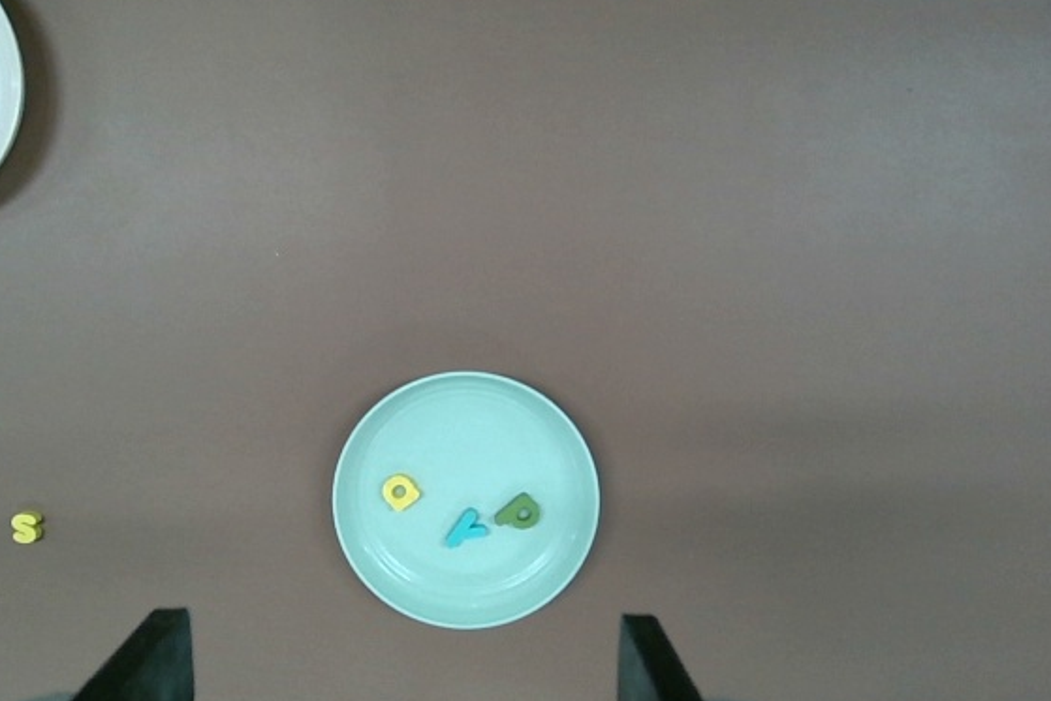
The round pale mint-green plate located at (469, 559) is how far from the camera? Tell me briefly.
Looks like 56.4 cm.
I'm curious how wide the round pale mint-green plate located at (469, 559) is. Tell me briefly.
About 19.7 cm, judging by the image.
